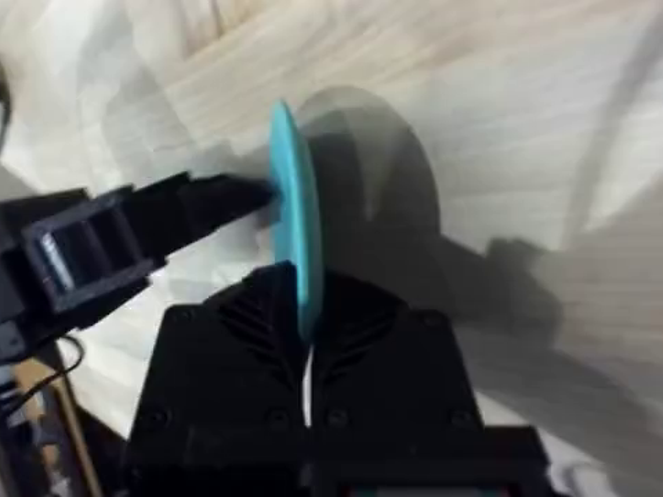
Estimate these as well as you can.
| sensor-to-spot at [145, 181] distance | 0.365 m |
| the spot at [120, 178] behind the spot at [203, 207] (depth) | 0.179 m |
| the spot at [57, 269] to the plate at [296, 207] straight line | 0.101 m |
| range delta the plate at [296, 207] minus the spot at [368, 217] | -0.053 m |
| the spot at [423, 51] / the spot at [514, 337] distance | 0.108 m |
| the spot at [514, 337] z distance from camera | 0.190 m |
